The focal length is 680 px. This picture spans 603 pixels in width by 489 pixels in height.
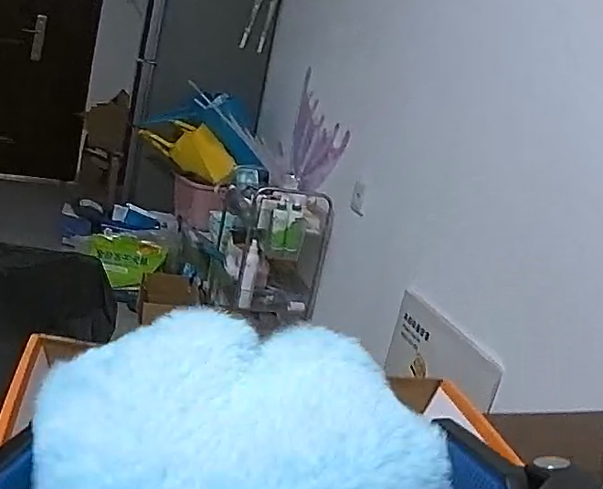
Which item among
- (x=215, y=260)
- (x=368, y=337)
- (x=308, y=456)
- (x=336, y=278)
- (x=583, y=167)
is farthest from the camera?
(x=215, y=260)

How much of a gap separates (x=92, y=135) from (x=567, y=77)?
3615 millimetres

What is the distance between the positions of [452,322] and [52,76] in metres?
3.74

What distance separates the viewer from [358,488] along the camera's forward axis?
108 millimetres

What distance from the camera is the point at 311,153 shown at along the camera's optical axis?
2.35 meters

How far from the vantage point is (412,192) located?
65.58 inches

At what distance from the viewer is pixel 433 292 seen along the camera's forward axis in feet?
4.96

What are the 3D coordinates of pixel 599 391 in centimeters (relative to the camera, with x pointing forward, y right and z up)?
(98.9, 47.3, -22.8)

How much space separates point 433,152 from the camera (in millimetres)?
1590

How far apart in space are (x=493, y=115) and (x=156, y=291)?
1.33 meters

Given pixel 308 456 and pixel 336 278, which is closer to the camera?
pixel 308 456

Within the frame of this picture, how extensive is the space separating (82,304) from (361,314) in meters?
0.88

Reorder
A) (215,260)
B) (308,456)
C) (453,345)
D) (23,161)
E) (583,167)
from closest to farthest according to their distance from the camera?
(308,456)
(583,167)
(453,345)
(215,260)
(23,161)

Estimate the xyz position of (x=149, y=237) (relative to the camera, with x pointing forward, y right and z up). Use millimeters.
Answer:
(2718, -613, 29)

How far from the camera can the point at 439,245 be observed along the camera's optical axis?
1516mm

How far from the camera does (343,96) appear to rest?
2.14 meters

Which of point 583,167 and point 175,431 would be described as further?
point 583,167

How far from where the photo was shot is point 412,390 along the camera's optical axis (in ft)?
1.78

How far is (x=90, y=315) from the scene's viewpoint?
3.768 feet

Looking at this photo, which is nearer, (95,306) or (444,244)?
(95,306)

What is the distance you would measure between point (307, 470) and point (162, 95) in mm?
2901

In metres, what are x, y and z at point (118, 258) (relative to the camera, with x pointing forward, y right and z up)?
(2.564, -0.702, -0.053)

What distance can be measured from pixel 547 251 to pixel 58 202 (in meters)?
3.42
